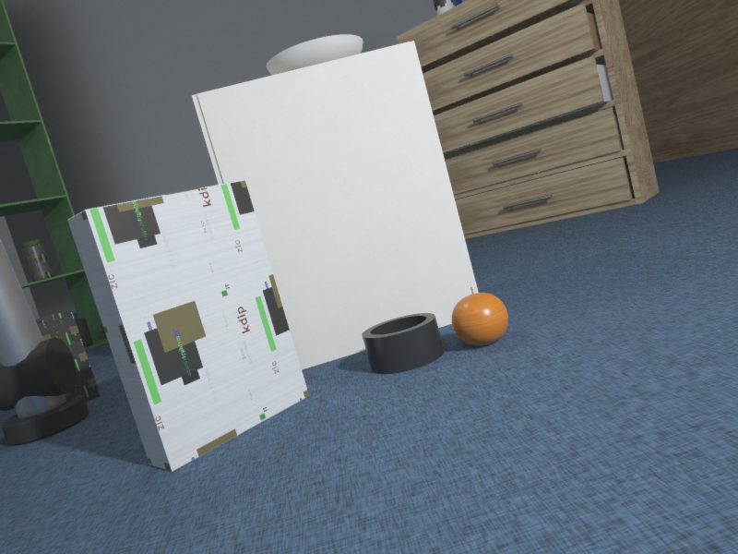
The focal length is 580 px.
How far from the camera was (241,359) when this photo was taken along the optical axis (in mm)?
657

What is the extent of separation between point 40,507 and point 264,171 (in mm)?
492

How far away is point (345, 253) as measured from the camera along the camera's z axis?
857 mm

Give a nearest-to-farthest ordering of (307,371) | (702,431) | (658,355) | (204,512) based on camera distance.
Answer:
(702,431) < (204,512) < (658,355) < (307,371)

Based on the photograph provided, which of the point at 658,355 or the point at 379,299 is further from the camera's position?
the point at 379,299

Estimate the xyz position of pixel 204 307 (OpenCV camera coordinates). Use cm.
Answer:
(-18.0, 3.3, 63.2)

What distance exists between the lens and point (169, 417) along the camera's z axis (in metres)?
0.592

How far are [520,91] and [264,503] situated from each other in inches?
63.93

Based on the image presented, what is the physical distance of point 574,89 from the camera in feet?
5.553

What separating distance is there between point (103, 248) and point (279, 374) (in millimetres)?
244

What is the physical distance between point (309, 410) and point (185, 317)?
175mm

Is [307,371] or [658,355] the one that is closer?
[658,355]

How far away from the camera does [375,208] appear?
0.857 meters

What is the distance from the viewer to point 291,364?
70.4 centimetres

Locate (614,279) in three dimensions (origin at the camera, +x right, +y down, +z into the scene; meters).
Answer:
(0.376, 0.004, 0.883)

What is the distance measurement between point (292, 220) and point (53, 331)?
528 millimetres

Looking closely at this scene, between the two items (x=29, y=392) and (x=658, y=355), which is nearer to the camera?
(x=658, y=355)

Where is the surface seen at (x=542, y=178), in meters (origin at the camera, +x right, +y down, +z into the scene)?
(0.567, -0.320, 1.883)

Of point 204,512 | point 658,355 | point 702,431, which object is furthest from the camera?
point 658,355

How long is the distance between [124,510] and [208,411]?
0.420ft

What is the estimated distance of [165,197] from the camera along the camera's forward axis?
24.21 inches

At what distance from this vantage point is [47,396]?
903mm

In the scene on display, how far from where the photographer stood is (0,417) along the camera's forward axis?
114.7 cm
